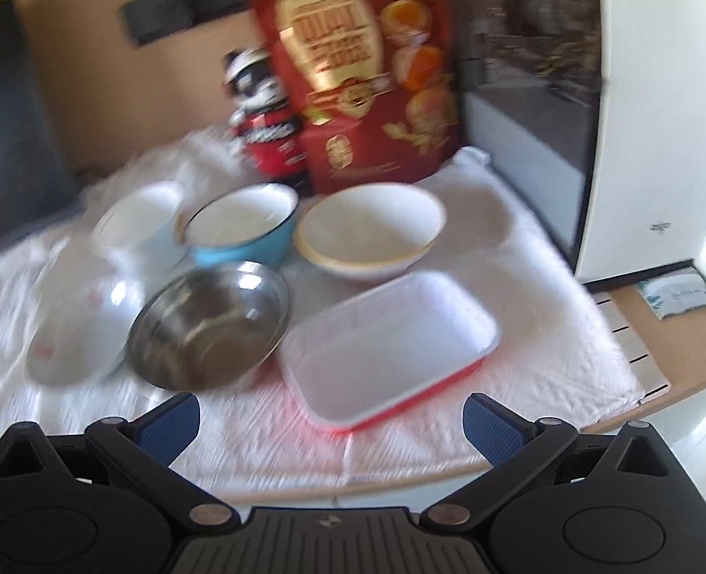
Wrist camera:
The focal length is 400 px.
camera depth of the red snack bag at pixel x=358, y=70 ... 46.7 centimetres
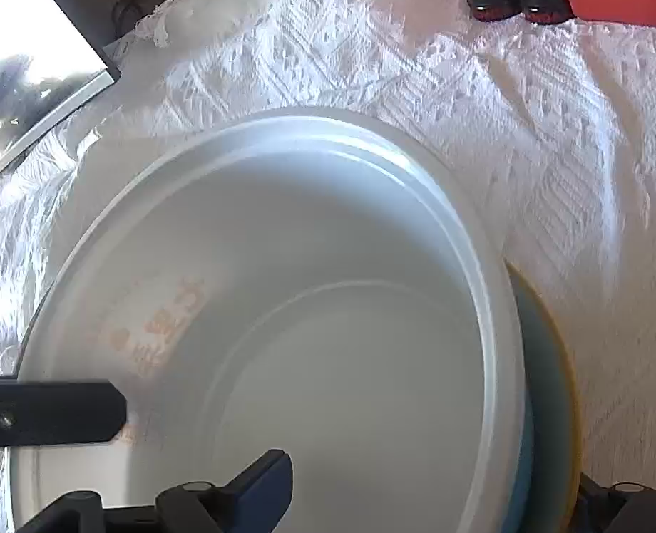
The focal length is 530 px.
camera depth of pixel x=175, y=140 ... 45.2 centimetres
